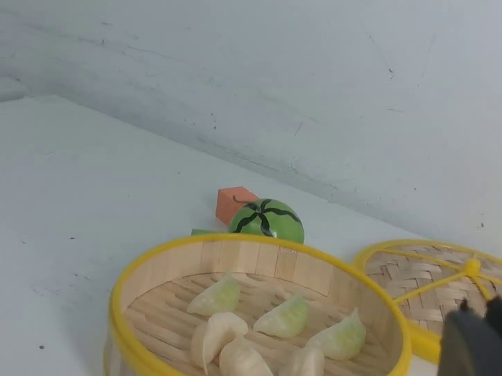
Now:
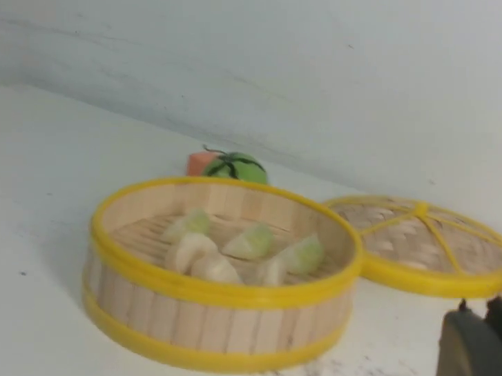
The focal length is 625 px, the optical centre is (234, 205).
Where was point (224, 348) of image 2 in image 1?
out of view
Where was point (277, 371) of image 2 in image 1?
out of view
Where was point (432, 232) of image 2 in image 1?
out of view
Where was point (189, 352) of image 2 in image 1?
out of view
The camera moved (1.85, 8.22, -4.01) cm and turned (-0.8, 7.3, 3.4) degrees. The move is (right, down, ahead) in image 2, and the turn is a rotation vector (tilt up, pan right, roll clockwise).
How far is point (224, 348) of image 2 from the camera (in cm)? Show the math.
Same point in image 1: out of view, so can't triangulate
Depth ≈ 39.4 cm
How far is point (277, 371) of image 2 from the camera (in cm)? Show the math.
Same point in image 1: out of view, so can't triangulate
Depth ≈ 40.1 cm
